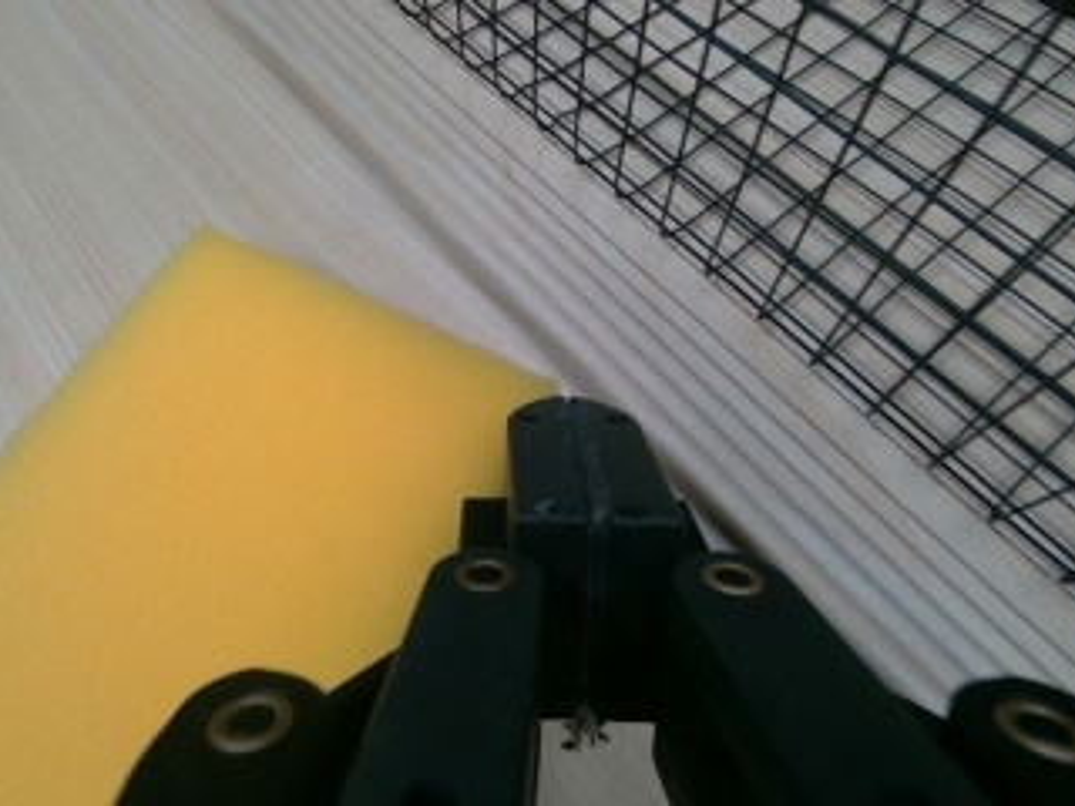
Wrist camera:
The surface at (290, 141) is 0.000 meters above the work surface.
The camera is 0.126 meters above the work surface.
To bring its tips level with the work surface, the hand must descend 0.020 meters.
